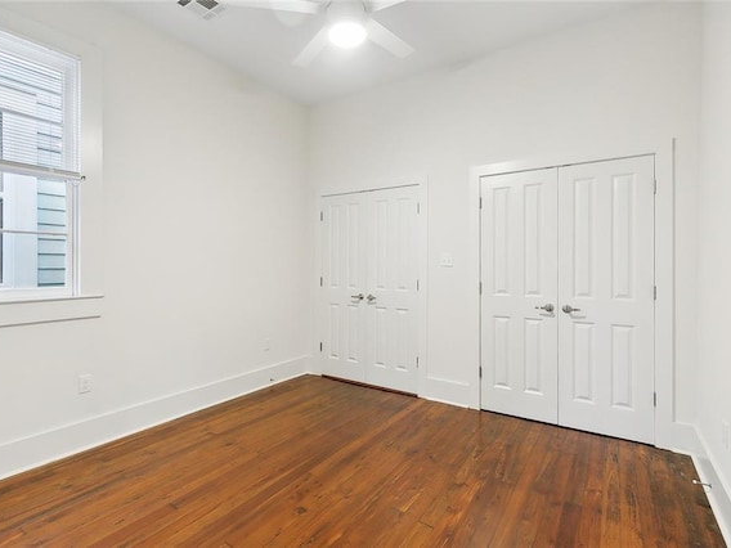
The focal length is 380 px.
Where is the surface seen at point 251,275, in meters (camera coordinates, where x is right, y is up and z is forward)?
(-1.15, -0.02, 3.86)

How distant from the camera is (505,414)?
10.6 feet

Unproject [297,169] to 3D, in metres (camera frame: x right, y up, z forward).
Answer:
(-0.78, 1.21, 4.40)

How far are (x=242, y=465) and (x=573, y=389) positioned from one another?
2.48 m

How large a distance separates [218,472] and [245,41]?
3.26 metres

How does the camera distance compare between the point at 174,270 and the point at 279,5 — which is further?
the point at 174,270

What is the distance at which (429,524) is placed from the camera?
186cm

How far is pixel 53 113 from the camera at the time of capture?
8.36ft

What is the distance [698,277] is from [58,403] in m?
4.32

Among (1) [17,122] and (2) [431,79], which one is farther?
(2) [431,79]

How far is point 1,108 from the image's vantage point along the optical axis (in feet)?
7.67

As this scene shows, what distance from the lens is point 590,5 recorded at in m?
2.67

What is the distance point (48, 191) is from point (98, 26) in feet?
3.99

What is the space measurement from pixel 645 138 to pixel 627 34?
787 mm

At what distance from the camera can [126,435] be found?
2842 mm

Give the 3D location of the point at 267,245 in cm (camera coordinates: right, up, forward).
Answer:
(-104, 31, 403)

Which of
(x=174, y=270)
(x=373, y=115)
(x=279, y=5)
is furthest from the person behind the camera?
(x=373, y=115)

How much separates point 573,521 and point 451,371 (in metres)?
1.71

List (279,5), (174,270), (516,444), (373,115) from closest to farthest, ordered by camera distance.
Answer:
1. (279,5)
2. (516,444)
3. (174,270)
4. (373,115)

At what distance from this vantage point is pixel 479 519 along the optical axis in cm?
189

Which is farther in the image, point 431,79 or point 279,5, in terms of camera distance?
point 431,79

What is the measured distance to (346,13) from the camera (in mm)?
2250

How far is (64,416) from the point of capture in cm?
255
